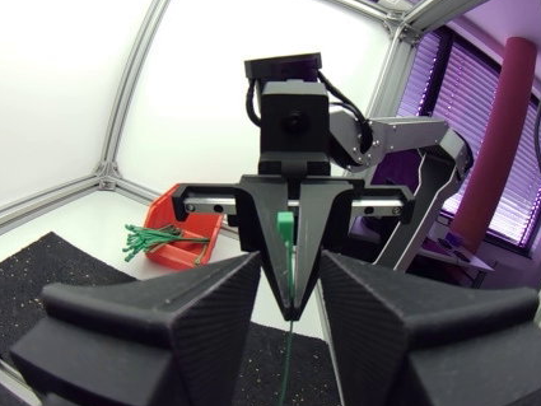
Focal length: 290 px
**For this image, determine the depth of the spot at x=329, y=208. Report lengths in cm. Round it. Number only.**
17

**The spot at x=57, y=251 or the spot at x=143, y=89, farther from camera?**
spot at x=143, y=89

**What's nearer the camera in this picture, the spot at x=488, y=217 or the spot at x=435, y=248?**
spot at x=435, y=248

**Tell me which of the spot at x=77, y=8 and the spot at x=499, y=173 is more distant from the lens.**
spot at x=499, y=173

